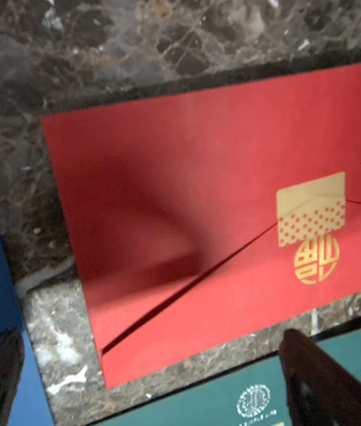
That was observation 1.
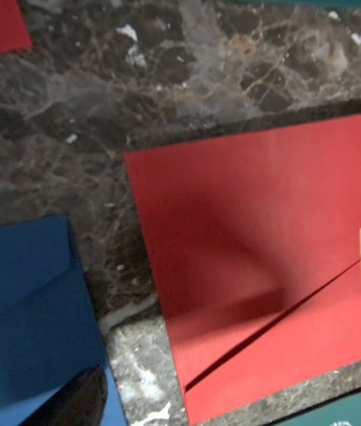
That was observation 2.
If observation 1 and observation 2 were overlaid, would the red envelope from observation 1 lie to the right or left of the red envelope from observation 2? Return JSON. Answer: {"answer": "left"}
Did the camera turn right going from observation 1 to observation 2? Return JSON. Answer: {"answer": "no"}
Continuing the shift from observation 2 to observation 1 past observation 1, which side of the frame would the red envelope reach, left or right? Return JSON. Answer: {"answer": "left"}
